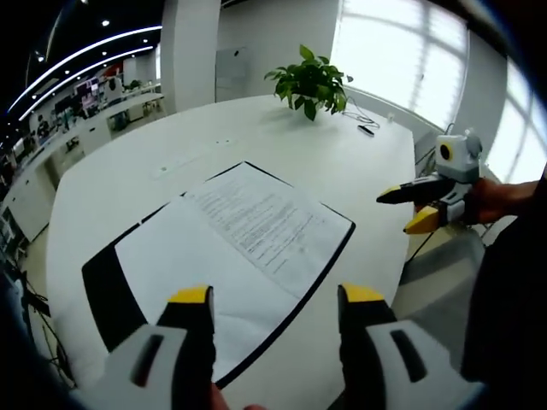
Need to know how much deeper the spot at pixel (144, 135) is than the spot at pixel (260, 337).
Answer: Approx. 42.6 cm.
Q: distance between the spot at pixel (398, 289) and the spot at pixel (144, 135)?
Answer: Approx. 100.5 cm.
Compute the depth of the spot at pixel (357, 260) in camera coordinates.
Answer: Approx. 28.0 cm.
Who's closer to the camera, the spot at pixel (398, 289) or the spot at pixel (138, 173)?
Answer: The spot at pixel (398, 289).
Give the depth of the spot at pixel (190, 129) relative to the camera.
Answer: Approx. 63.5 cm.
